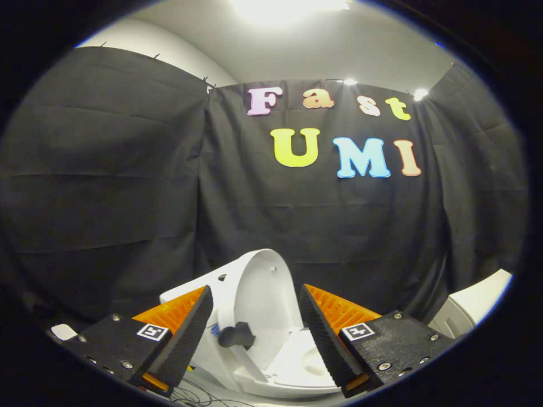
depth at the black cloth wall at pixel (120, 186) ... 591 mm
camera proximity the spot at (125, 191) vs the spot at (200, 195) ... the spot at (125, 191)
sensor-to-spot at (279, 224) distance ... 1094 mm
